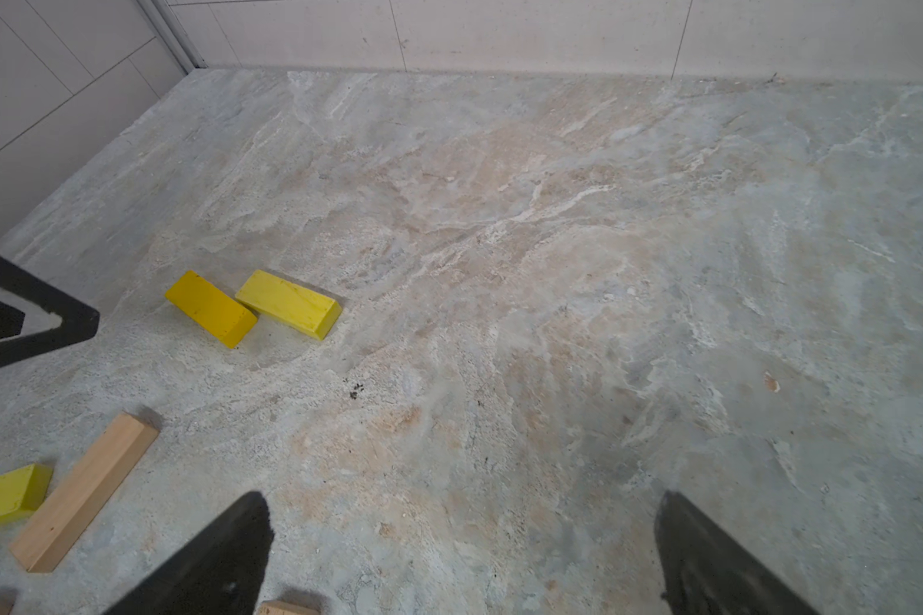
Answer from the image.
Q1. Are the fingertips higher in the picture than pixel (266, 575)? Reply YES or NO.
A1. YES

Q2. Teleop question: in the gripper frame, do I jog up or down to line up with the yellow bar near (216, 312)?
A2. down

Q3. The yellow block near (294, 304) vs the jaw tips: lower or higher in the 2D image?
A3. higher

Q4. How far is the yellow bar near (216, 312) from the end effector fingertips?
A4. 30.1 cm

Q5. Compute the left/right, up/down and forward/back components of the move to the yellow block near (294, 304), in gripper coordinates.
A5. 13.0 cm to the left / 6.7 cm down / 21.0 cm forward

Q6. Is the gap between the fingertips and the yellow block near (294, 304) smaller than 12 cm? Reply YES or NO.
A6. NO

